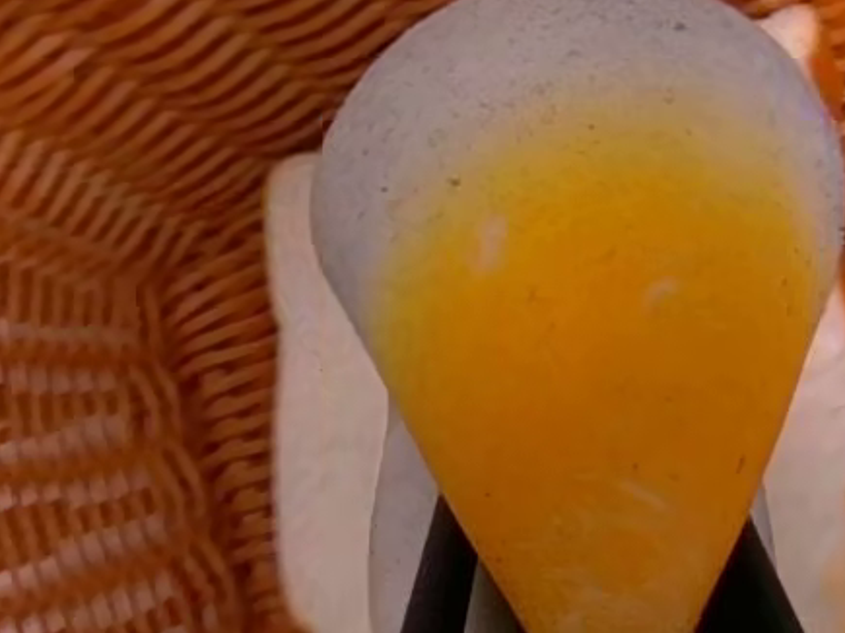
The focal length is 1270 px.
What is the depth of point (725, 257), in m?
0.085
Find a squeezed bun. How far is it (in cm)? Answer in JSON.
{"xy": [593, 313], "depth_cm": 8.4}
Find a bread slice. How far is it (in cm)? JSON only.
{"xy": [321, 525], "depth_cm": 21.5}
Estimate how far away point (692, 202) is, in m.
0.085
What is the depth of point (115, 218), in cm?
26.8
